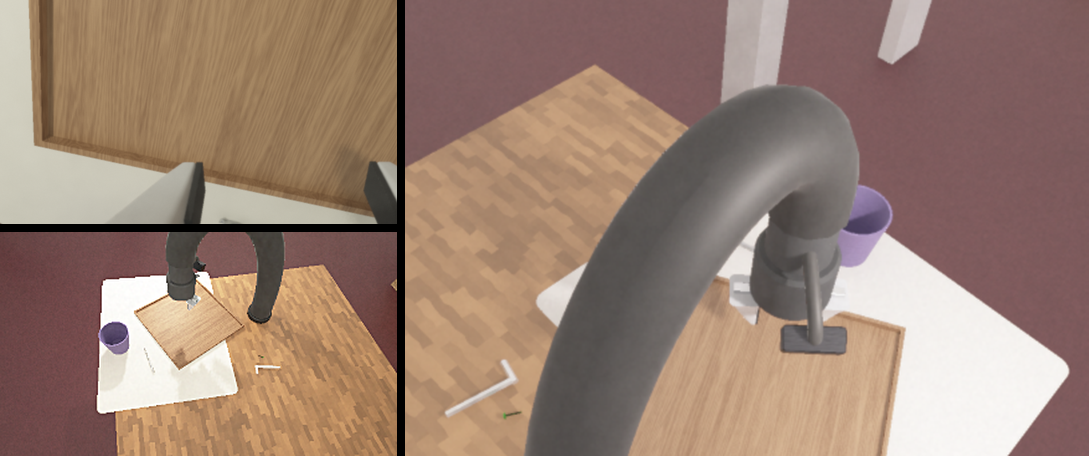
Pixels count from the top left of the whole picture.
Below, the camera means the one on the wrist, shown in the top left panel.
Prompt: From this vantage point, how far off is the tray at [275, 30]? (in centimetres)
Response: The camera is 19.9 centimetres from the tray at [275, 30].

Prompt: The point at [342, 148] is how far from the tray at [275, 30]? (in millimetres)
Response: About 110 millimetres, straight-line.

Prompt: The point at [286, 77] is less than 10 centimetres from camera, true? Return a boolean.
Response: false

